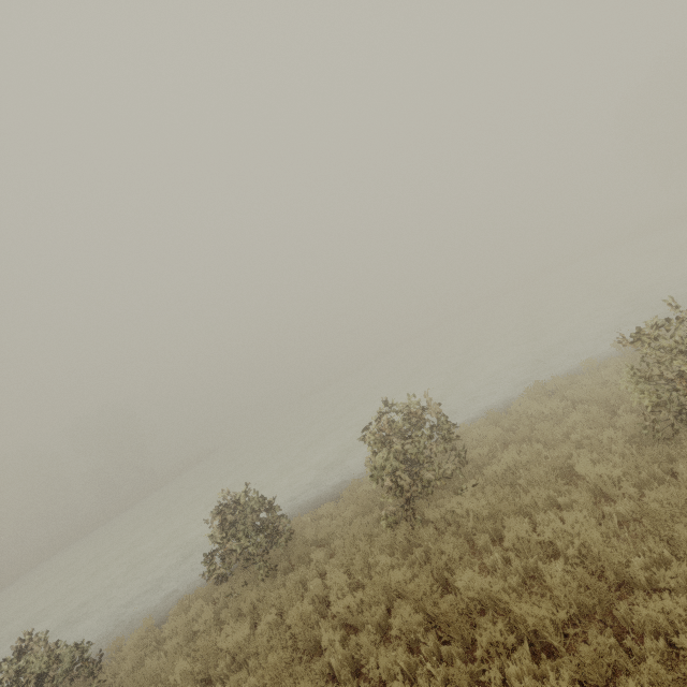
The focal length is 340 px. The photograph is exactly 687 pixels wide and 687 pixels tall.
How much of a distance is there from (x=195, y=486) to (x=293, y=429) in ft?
34.9

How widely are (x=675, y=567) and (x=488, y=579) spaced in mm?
2409

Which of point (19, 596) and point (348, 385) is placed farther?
point (348, 385)

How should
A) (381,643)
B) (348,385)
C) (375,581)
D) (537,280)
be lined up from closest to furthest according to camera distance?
(381,643)
(375,581)
(348,385)
(537,280)

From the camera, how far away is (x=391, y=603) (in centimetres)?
656

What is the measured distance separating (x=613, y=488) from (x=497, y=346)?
21.4 meters

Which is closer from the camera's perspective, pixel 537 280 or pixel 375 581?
pixel 375 581

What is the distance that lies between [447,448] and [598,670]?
5.13 metres

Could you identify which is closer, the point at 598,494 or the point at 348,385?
the point at 598,494

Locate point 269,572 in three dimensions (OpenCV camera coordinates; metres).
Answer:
(-2.03, 6.33, 9.49)

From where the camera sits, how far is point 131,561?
19406mm

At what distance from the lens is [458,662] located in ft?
15.5

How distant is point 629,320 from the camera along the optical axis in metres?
15.8

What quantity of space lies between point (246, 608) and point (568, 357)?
49.4ft

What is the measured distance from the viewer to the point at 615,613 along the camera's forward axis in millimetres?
4375

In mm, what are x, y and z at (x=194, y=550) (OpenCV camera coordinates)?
(-6834, 9498, 15789)

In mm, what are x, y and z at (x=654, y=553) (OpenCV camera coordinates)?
(4435, 2995, 4902)

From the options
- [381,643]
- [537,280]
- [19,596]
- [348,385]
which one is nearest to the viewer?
[381,643]
